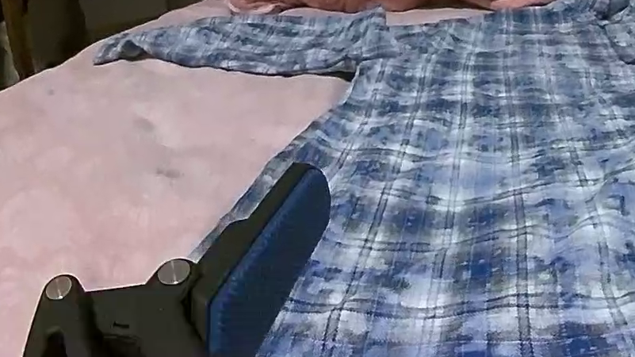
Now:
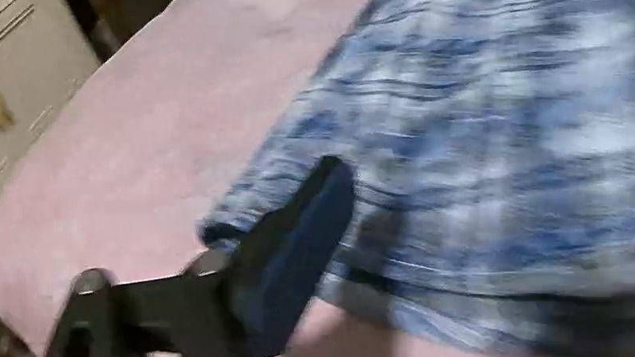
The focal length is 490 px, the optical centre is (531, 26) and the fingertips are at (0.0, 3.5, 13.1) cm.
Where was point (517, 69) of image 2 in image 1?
[357, 309]
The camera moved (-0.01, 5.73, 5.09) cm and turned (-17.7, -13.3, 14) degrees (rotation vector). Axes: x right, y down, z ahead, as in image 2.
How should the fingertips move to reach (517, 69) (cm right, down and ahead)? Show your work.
In image 1: (357, 309)
Lens distortion: too large to triangulate
Depth by eye ~ 16.7 cm
Right of the camera = (x - centre x) * depth / focal length = (517 - 531) * 16.7 / 490 = -0.5 cm
Down from the camera = (y - centre y) * depth / focal length = (69 - 26) * 16.7 / 490 = 1.5 cm
Offset = (right, down, depth) - fingertips = (-0.5, 1.5, 16.7) - (0.0, 3.5, 13.1) = (-0.5, -2.0, 3.6) cm
Between the fingers? no
